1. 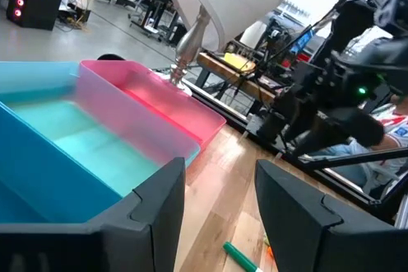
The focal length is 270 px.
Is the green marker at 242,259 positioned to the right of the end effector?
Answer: yep
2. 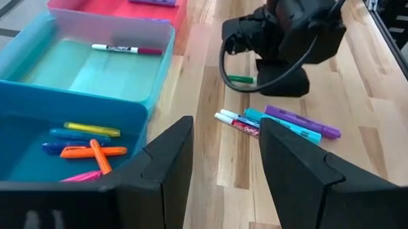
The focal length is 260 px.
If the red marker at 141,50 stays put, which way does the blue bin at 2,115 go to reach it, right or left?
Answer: right
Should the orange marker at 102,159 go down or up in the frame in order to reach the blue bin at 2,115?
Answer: up
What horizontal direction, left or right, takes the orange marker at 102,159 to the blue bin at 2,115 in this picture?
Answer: left
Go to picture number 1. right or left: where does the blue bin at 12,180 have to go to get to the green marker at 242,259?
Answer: right
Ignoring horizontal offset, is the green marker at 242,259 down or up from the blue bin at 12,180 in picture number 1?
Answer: down
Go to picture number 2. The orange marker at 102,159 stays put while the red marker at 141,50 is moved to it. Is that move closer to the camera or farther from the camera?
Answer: closer
